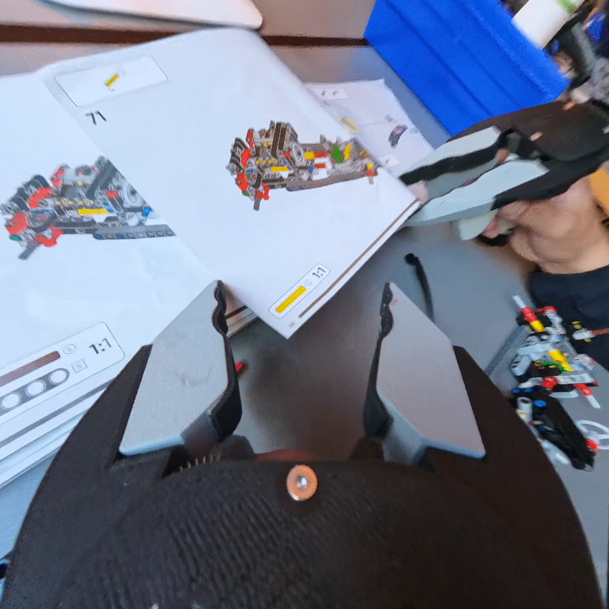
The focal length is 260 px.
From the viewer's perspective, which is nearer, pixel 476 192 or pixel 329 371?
pixel 329 371

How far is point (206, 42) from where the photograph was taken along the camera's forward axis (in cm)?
17.9

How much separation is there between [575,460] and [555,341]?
128 millimetres

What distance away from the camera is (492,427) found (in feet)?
0.208

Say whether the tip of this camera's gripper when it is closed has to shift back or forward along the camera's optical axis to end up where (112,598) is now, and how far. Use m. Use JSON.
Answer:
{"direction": "back", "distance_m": 0.115}

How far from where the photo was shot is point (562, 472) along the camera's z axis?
0.230 meters

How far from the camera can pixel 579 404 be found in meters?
0.278

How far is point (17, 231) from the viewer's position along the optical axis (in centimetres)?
12.7

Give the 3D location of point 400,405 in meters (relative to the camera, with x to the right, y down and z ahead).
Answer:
(0.026, 0.027, 0.068)

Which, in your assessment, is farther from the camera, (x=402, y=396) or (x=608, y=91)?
(x=608, y=91)

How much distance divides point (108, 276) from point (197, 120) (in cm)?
11.7

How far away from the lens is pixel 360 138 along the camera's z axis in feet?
0.951

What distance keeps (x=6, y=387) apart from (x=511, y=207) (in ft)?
1.163

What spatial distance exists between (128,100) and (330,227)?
146 mm

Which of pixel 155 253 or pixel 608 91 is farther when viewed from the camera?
pixel 608 91

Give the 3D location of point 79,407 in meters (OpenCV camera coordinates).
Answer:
(-0.099, 0.045, 0.112)

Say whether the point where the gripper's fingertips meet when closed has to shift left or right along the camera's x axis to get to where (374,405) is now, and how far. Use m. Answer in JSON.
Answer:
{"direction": "right", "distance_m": 0.020}

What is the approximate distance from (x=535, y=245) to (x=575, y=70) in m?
0.659

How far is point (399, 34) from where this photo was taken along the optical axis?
37.5 cm

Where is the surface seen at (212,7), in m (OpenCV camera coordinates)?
(-0.097, -0.314, 0.270)

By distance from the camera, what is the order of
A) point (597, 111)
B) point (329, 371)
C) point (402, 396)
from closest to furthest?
point (402, 396) → point (329, 371) → point (597, 111)

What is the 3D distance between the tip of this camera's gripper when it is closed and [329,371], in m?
0.068

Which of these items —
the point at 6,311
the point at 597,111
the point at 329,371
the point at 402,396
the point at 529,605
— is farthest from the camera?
the point at 597,111

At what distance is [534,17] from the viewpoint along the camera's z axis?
0.438 m

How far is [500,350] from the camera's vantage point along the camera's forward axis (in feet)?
0.845

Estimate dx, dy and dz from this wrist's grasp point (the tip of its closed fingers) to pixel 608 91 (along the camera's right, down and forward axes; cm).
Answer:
(22.1, -13.9, 3.3)

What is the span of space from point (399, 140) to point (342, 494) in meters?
0.388
